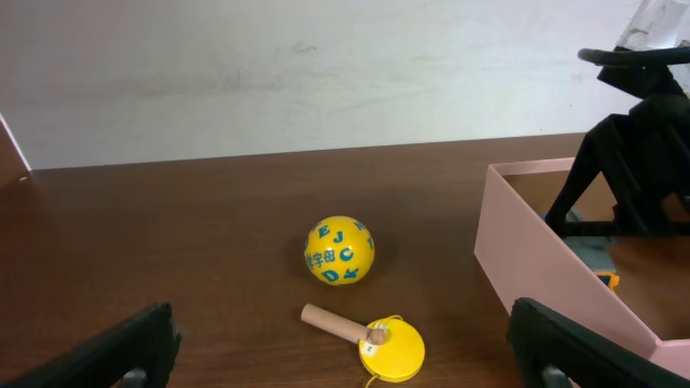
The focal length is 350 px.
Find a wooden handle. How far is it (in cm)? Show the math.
Location: (317, 317)
Endpoints: (302, 311), (367, 337)
Apparent size = √((367 − 302)² + (337 − 311)²) = 70 px
Real size ≈ 5.8 cm
Distance = focal length × real size ÷ apparent size = 350 × 5.8 ÷ 70 = 29.0 cm
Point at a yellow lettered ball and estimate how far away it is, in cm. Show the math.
Location: (339, 244)
Endpoints: (339, 216), (339, 285)
Apparent size = 285 − 216 = 69 px
Real size ≈ 6.4 cm
Distance = focal length × real size ÷ apparent size = 350 × 6.4 ÷ 69 = 32.5 cm
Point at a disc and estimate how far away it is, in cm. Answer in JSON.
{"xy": [394, 359], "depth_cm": 25.6}
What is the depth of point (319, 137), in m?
0.611
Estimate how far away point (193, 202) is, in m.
0.489
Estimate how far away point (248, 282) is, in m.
0.347
